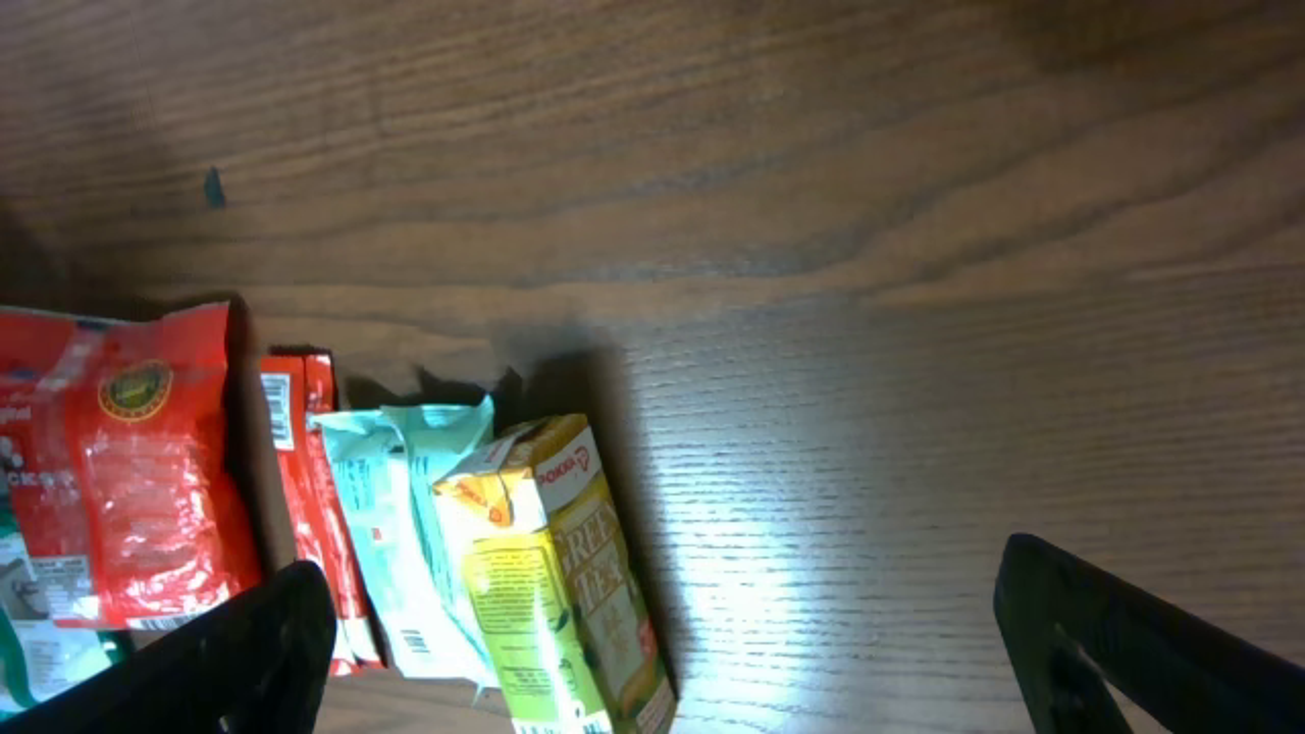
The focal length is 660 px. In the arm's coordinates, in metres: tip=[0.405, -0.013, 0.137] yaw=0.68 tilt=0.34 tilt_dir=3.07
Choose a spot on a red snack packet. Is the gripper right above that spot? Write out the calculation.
Red snack packet: at (296, 378)
Spot straight below the gripper: (753, 384)
Offset right in the picture ~ -0.192 m
Offset up in the picture ~ -0.008 m
Picture right, in the arm's axes = (cos(yaw), sin(yaw)) = (cos(0.68), sin(0.68)) = (0.778, 0.629)
Picture up, in the arm's axes = (-sin(yaw), cos(yaw)) = (-0.629, 0.778)
Move = offset right * picture right + offset up * picture up = -0.192 * (0.778, 0.629) + (-0.008) * (-0.629, 0.778) = (-0.144, -0.127) m
Target = tip + move = (0.405, -0.013) + (-0.144, -0.127) = (0.261, -0.140) m
Distance to move = sqrt((-0.144)**2 + (-0.127)**2) = 0.192 m
Lined up (within 0.02 m)? 0.192 >= 0.02, so no
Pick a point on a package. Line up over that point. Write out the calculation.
Package: at (523, 496)
Spot straight below the gripper: (753, 384)
Offset right in the picture ~ -0.065 m
Offset up in the picture ~ -0.028 m
Picture right, in the arm's axes = (cos(yaw), sin(yaw)) = (cos(0.68), sin(0.68)) = (0.778, 0.629)
Picture up, in the arm's axes = (-sin(yaw), cos(yaw)) = (-0.629, 0.778)
Move = offset right * picture right + offset up * picture up = -0.065 * (0.778, 0.629) + (-0.028) * (-0.629, 0.778) = (-0.033, -0.063) m
Target = tip + move = (0.405, -0.013) + (-0.033, -0.063) = (0.372, -0.076) m
Distance to move = sqrt((-0.033)**2 + (-0.063)**2) = 0.071 m
Already lined up (within 0.02 m)? 0.071 >= 0.02, so no
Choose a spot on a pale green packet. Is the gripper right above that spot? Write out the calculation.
Pale green packet: at (396, 447)
Spot straight below the gripper: (753, 384)
Offset right in the picture ~ -0.132 m
Offset up in the picture ~ -0.028 m
Picture right, in the arm's axes = (cos(yaw), sin(yaw)) = (cos(0.68), sin(0.68)) = (0.778, 0.629)
Picture up, in the arm's axes = (-sin(yaw), cos(yaw)) = (-0.629, 0.778)
Move = offset right * picture right + offset up * picture up = -0.132 * (0.778, 0.629) + (-0.028) * (-0.629, 0.778) = (-0.085, -0.105) m
Target = tip + move = (0.405, -0.013) + (-0.085, -0.105) = (0.320, -0.118) m
Distance to move = sqrt((-0.085)**2 + (-0.105)**2) = 0.135 m
Lined up (within 0.02 m)? 0.135 >= 0.02, so no
